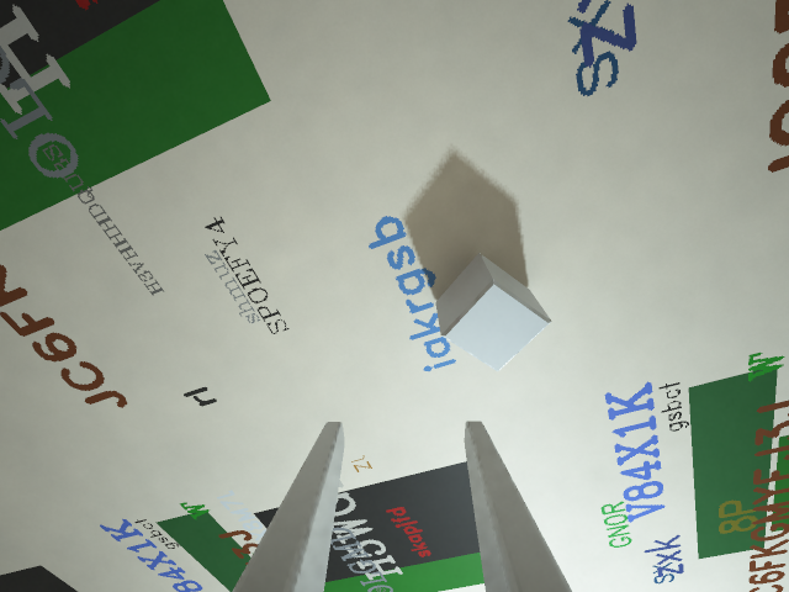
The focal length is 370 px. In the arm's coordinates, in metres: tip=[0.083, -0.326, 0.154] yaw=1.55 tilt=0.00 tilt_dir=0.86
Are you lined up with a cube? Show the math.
Cube: pixel (490, 313)
Where the gripper would land: (404, 269)
Error right in the picture: about 0.036 m
Error up in the picture: about -0.007 m
Picture right, in the arm's axes = (cos(yaw), sin(yaw)) = (cos(1.55), sin(1.55)) = (0.021, 1.000)
Picture up, in the arm's axes = (-sin(yaw), cos(yaw)) = (-1.000, 0.021)
Move = error right * picture right + error up * picture up = 0.036 * (0.021, 1.000) + (-0.007) * (-1.000, 0.021) = (0.008, 0.036) m
New position = tip + move = (0.083, -0.326) + (0.008, 0.036) = (0.091, -0.290) m
Distance to move = sqrt(0.008^2 + 0.036^2) = 0.037 m
Lined up (within 0.02 m)? 0.037 >= 0.02, so no
